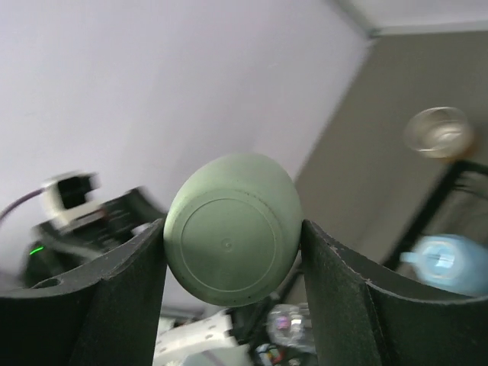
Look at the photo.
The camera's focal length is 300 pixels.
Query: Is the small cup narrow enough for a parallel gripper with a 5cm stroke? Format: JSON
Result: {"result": false}
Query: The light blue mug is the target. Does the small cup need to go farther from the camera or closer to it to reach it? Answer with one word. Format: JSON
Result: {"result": "closer"}
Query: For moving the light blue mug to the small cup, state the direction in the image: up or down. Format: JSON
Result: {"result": "up"}
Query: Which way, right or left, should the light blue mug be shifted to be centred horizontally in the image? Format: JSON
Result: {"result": "left"}
